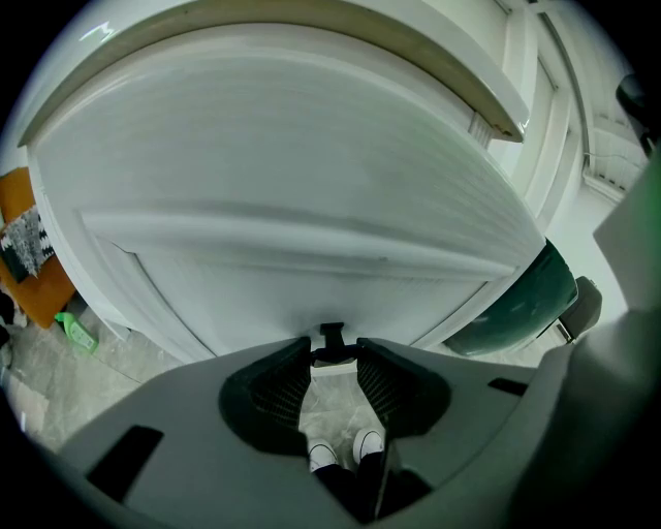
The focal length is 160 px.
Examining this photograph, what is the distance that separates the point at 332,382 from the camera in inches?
17.50

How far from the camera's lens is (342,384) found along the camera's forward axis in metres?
0.443

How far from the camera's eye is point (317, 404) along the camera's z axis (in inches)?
15.48

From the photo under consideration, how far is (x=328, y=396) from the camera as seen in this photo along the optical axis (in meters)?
0.415
